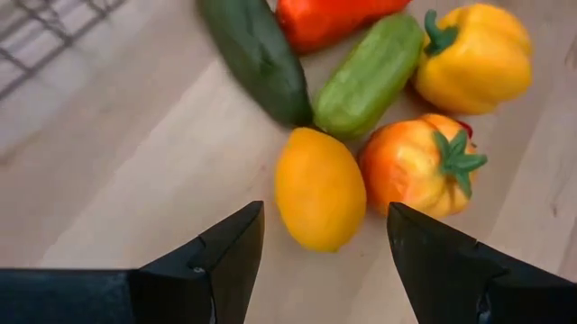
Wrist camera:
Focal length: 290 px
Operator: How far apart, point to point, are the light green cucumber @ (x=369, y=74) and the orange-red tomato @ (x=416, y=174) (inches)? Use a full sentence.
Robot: Measured in 3D, the distance from the light green cucumber @ (x=369, y=74) to the orange-red tomato @ (x=416, y=174) is 3.0 inches.
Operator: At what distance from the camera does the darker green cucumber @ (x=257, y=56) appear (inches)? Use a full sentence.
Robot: The darker green cucumber @ (x=257, y=56) has a depth from the camera of 7.7 inches.
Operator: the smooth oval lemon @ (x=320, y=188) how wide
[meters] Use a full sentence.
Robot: The estimated width of the smooth oval lemon @ (x=320, y=188) is 0.060 meters.
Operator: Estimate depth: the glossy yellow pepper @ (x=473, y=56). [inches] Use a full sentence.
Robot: The glossy yellow pepper @ (x=473, y=56) is at a depth of 8.4 inches.
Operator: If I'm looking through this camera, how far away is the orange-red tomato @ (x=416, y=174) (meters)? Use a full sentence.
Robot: From the viewpoint of this photo, the orange-red tomato @ (x=416, y=174) is 0.191 meters away.
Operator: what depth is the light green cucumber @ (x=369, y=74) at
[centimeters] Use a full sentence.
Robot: The depth of the light green cucumber @ (x=369, y=74) is 20.1 centimeters.
